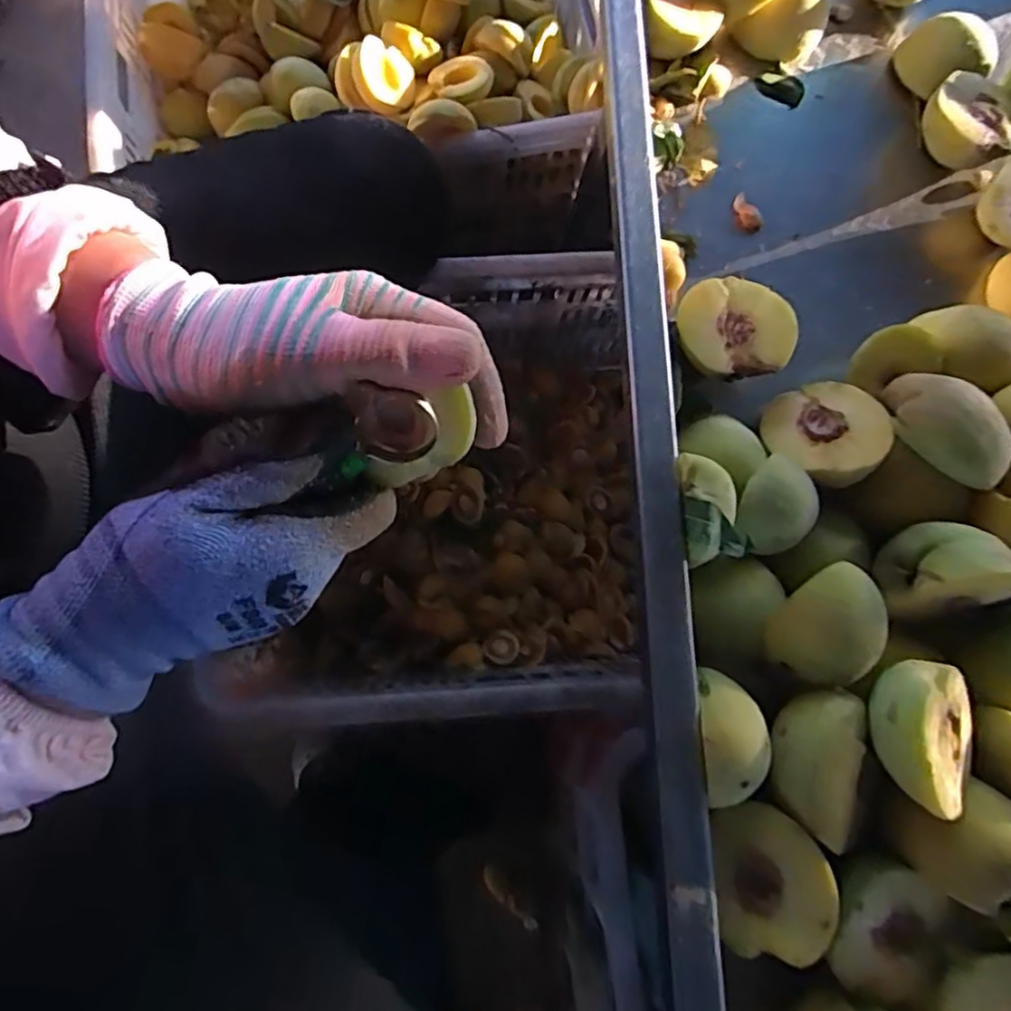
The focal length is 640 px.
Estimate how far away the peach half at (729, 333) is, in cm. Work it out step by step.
Endpoints: (675, 328), (799, 328)
Real size ≈ 7.5 cm
Size in pixels = 799 − 675 = 124 px
Depth = focal length × real size / size in pixels = 640 × 7.5 / 124 = 38.7 cm
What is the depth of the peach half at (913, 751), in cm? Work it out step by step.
Endpoints: (935, 661), (935, 818)
Real size ≈ 7.2 cm
Size in pixels = 818 − 661 = 157 px
Depth = focal length × real size / size in pixels = 640 × 7.2 / 157 = 29.4 cm
